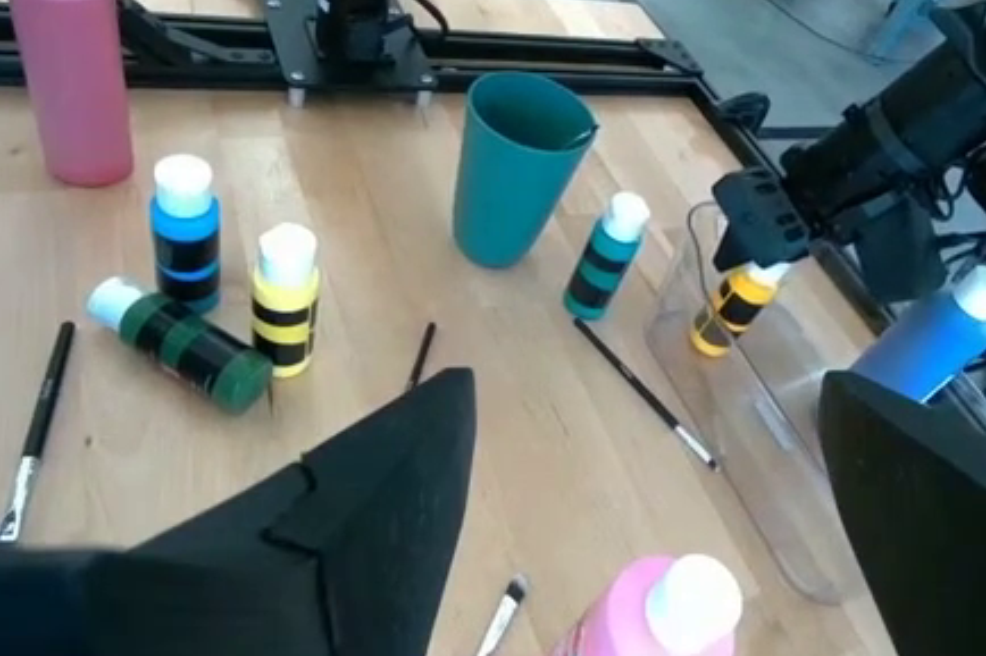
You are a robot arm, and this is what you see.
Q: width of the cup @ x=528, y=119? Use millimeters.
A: 70 millimeters.
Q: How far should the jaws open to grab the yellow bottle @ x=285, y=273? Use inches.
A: 1.2 inches.
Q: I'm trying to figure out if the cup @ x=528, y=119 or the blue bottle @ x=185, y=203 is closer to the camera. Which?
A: The blue bottle.
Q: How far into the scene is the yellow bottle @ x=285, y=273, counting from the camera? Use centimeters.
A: 37.2 centimeters.
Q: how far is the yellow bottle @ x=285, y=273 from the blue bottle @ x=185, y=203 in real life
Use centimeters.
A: 6.8 centimeters.
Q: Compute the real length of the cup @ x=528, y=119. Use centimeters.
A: 13.2 centimeters.
